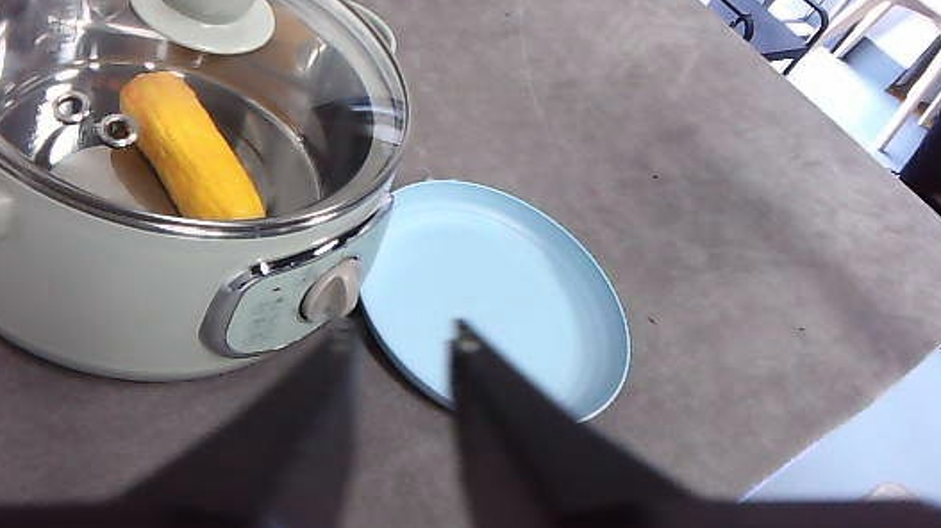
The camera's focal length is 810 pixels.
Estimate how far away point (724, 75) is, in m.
0.954
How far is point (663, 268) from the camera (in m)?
0.661
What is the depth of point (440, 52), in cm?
76.9
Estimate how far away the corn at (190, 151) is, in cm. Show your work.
Physical size ≈ 4.3 cm
Edge pixels: (156, 174), (222, 132)
Size in pixels = √((222 - 156)² + (174 - 132)²) = 78 px
Depth = focal length × physical size / size in pixels = 810 × 4.3 / 78 = 44.7 cm
